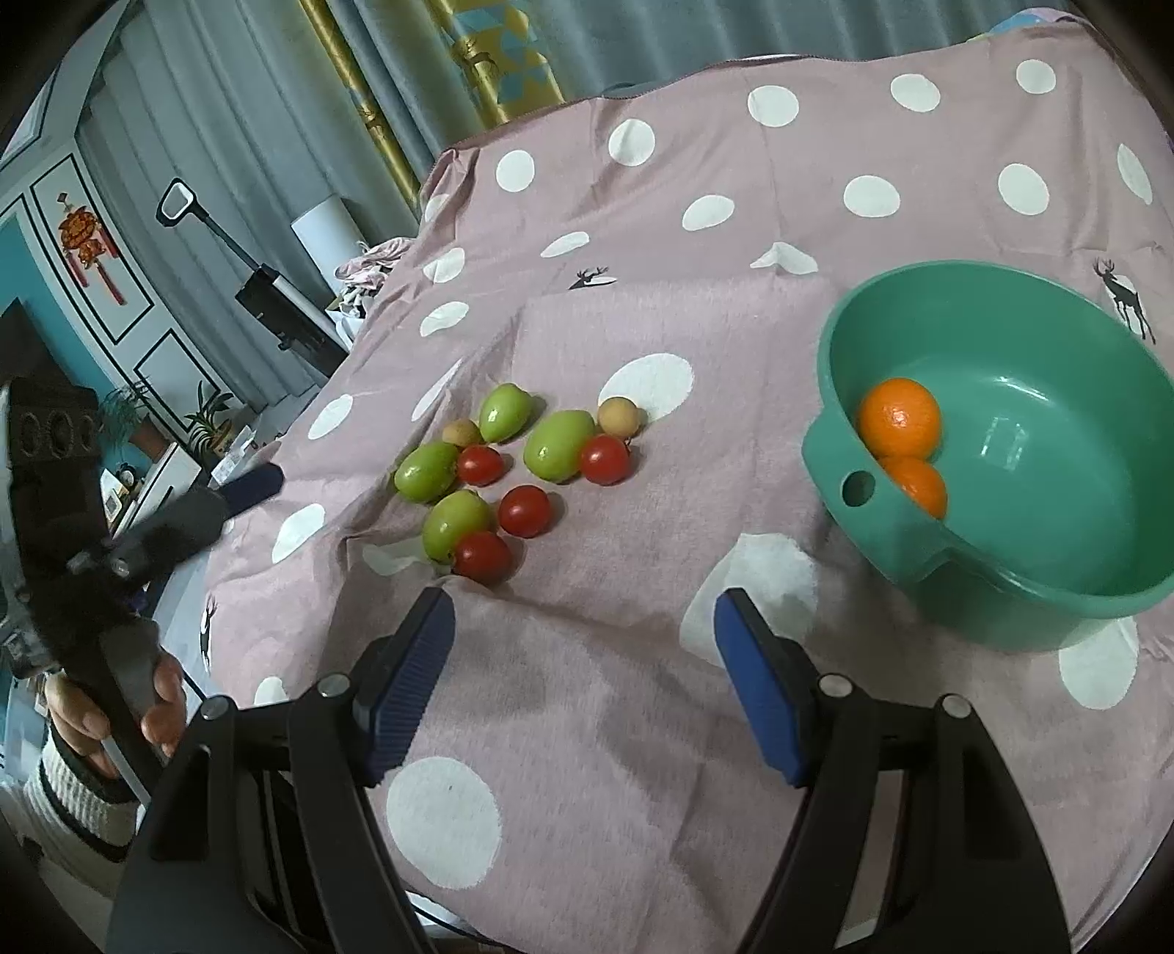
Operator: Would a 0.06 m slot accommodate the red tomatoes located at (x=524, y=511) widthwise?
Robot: yep
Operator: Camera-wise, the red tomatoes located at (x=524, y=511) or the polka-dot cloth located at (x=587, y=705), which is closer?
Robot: the polka-dot cloth
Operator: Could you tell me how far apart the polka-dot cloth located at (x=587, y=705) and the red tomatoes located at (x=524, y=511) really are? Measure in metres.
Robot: approx. 0.116 m
